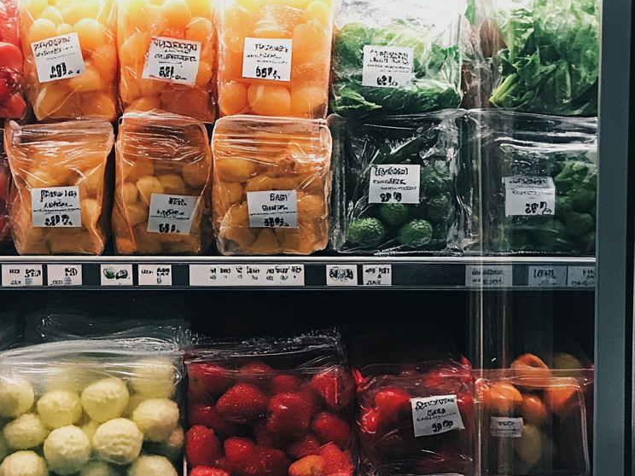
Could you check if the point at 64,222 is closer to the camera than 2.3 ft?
no

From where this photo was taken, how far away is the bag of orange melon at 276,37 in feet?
~4.8 ft

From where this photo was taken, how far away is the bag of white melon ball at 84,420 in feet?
~5.0 ft

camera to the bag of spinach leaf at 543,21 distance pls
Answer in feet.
~4.7 ft

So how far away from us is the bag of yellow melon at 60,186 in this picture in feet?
~4.8 ft

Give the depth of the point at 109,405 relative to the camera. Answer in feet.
~4.9 ft

